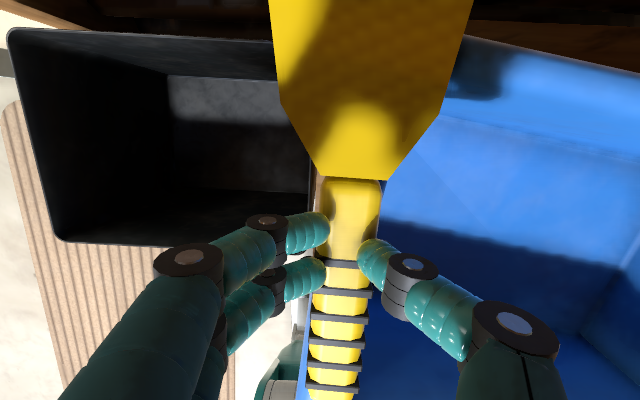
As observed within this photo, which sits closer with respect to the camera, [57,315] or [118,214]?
[118,214]

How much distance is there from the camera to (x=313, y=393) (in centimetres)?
15.9

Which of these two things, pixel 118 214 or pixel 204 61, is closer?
pixel 204 61

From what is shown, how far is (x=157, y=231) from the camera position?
476mm

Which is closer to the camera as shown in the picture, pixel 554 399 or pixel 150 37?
pixel 554 399

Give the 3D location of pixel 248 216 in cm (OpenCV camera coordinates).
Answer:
(-15.1, 3.5, 57.1)

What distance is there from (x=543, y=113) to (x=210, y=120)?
0.71 m

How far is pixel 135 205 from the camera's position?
0.59m

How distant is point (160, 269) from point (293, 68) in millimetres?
98

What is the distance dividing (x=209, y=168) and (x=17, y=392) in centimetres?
124.7

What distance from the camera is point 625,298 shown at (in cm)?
33.2

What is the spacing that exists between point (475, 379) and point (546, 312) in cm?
42.4

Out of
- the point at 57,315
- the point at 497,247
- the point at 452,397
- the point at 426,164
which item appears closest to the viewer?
the point at 452,397

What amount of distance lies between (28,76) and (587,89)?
59.3 centimetres

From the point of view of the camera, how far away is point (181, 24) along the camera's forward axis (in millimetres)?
553

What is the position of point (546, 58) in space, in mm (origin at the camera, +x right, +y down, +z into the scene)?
(106, -66, 126)

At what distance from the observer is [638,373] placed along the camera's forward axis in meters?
0.31

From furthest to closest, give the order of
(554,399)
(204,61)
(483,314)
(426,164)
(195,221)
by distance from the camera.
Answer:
(195,221) > (204,61) > (426,164) > (483,314) > (554,399)

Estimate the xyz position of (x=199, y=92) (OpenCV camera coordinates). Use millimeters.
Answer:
(-309, -276, 695)

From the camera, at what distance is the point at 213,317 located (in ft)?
0.21

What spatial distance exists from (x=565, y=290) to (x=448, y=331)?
40.4cm

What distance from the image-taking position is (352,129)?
123 millimetres

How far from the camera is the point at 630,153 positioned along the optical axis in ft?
0.94
